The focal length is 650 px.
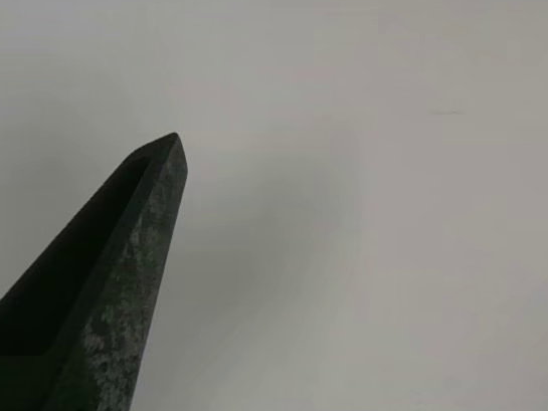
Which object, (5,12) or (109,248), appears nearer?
(109,248)

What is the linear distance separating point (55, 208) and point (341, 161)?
137 mm

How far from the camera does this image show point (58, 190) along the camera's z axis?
330mm

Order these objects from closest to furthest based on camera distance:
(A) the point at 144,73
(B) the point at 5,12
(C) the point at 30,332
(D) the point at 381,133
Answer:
(C) the point at 30,332, (D) the point at 381,133, (A) the point at 144,73, (B) the point at 5,12

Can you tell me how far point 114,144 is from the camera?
13.11 inches

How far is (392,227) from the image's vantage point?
300mm

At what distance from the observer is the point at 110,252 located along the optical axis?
9.5cm

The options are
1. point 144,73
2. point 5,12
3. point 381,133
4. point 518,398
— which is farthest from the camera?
point 5,12

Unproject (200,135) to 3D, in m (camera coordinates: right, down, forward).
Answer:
(-0.035, -0.035, 0.328)

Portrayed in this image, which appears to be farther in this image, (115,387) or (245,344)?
(245,344)

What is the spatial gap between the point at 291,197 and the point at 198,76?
8.2 cm

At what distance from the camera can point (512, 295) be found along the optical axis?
11.13 inches

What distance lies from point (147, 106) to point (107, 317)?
10.16 inches

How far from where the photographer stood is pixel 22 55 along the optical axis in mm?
356

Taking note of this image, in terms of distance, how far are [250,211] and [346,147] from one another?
55 millimetres

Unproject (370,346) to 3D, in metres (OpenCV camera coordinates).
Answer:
(0.043, 0.062, 0.286)

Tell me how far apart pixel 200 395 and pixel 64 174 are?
12.6 cm

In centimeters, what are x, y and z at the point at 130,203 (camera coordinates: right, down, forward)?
(-2.2, 0.0, 10.5)

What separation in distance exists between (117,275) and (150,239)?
0.053ft

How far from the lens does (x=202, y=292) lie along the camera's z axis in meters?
0.305

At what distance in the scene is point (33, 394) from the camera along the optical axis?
75mm

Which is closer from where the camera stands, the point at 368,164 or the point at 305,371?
the point at 305,371

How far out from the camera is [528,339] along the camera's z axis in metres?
0.277
